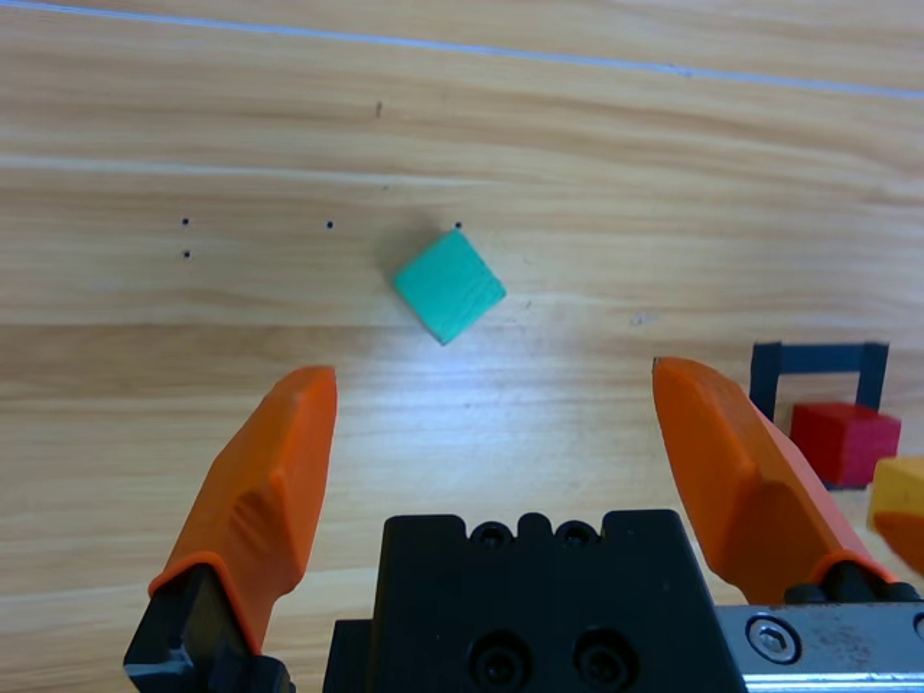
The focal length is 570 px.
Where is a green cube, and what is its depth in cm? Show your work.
Location: (449, 286)
Opposite edges: (415, 313), (483, 259)
Span in pixels = sqrt((483 - 415)^2 + (313 - 259)^2) = 87 px
True span ≈ 4.1 cm
Depth = focal length * true span / span in pixels = 570 * 4.1 / 87 = 26.9 cm
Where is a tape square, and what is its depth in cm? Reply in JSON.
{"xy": [816, 357], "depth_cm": 36.2}
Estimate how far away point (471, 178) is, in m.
0.302
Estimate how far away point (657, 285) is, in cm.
33.3
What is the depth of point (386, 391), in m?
0.311
